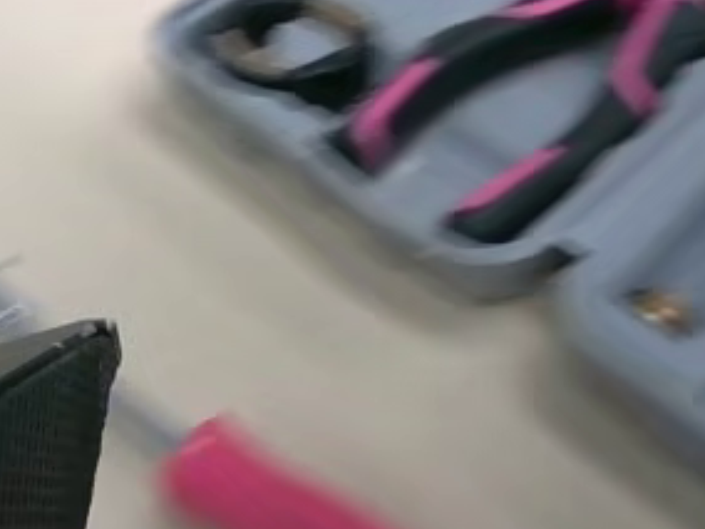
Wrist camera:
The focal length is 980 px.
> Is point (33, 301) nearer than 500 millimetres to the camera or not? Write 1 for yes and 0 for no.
1
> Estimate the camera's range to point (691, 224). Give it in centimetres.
Approximately 20.0 centimetres.
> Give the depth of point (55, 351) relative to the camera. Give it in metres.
0.088 metres.
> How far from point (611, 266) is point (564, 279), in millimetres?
I'd say 10 millimetres.
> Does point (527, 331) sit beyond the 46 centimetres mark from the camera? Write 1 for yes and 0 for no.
0
